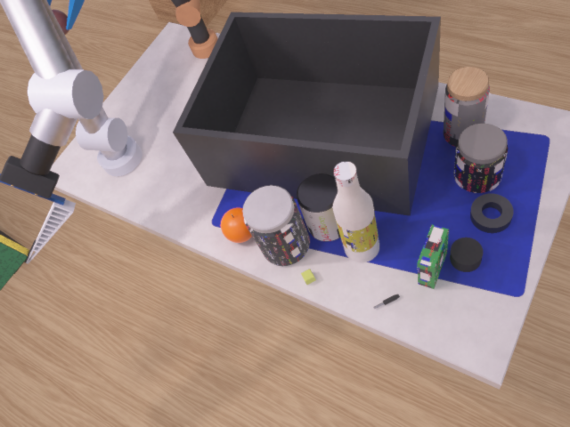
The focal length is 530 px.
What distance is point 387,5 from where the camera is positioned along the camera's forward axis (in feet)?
7.033

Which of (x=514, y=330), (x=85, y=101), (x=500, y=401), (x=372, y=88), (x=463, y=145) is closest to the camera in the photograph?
(x=85, y=101)

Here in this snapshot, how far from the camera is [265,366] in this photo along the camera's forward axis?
1.505 meters

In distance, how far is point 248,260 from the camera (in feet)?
3.079

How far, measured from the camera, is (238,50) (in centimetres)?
105.5

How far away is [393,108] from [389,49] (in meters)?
0.115

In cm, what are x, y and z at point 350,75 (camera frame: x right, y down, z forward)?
(13.3, -28.1, 106.6)

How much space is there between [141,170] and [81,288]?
85.5cm

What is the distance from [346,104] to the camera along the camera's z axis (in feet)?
3.494

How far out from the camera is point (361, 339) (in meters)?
1.484

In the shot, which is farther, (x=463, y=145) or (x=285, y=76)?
(x=285, y=76)

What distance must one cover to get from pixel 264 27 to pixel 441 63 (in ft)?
3.639

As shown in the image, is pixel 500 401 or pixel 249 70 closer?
pixel 249 70

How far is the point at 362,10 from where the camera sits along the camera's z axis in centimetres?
216.5

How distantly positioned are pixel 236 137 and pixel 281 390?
0.863 m

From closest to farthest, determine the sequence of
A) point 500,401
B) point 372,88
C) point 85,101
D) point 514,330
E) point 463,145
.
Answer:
point 85,101 → point 514,330 → point 463,145 → point 372,88 → point 500,401

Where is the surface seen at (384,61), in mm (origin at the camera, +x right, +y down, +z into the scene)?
(190, -291, 1007)

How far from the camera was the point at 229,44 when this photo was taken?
101.7 centimetres

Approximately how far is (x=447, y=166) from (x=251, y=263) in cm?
39.2

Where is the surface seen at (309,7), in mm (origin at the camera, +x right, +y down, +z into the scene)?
(105, -882, 2247)

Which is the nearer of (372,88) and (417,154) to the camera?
(417,154)

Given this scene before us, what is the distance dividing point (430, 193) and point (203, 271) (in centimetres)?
97.0

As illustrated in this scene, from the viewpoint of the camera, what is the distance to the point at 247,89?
44.09 inches
